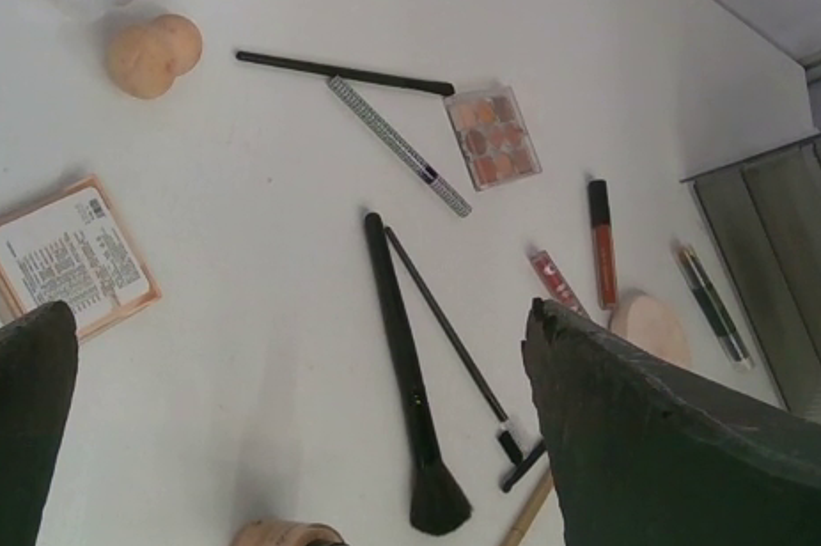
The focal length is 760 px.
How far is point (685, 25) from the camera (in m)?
0.775
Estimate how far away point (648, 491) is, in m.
0.095
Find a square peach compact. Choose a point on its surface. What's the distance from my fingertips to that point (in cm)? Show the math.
Where the fingertips would meet: pixel (298, 315), depth: about 14.9 cm
Square peach compact: pixel (483, 110), depth: about 55.4 cm
Forward = object depth - fingertip depth = 55.4 - 14.9 = 40.5 cm
Right of the fingertips: about 13.0 cm
Down from the fingertips: about -10.0 cm
Total distance = sqrt(forward^2 + right^2 + down^2) = sqrt(40.5^2 + 13.0^2 + (-10.0)^2) = 43.7 cm
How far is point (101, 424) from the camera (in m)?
0.353
